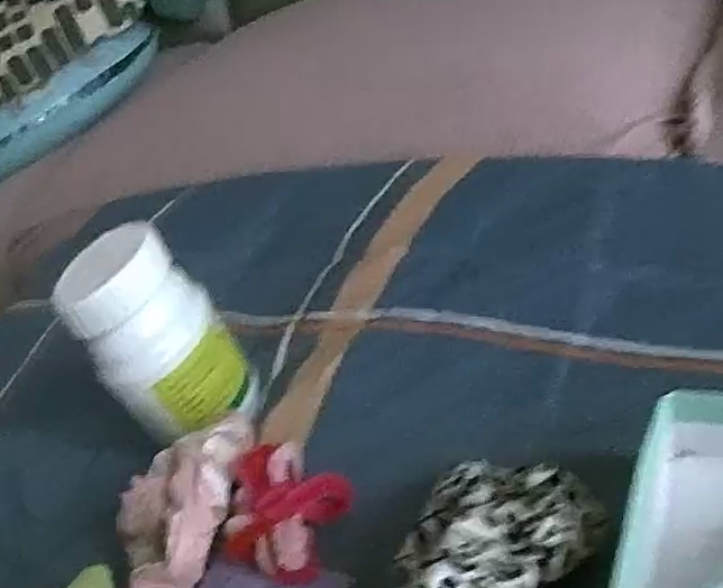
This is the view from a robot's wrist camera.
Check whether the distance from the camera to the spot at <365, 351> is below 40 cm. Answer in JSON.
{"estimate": true}
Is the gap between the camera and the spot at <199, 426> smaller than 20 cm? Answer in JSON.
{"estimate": false}
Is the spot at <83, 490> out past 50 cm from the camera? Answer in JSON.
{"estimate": false}
